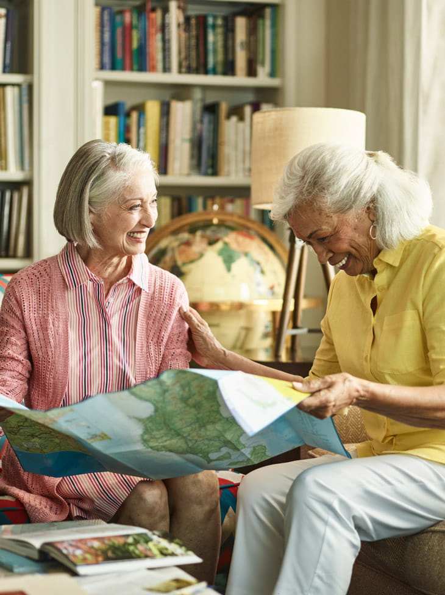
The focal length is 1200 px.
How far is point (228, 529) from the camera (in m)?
2.82
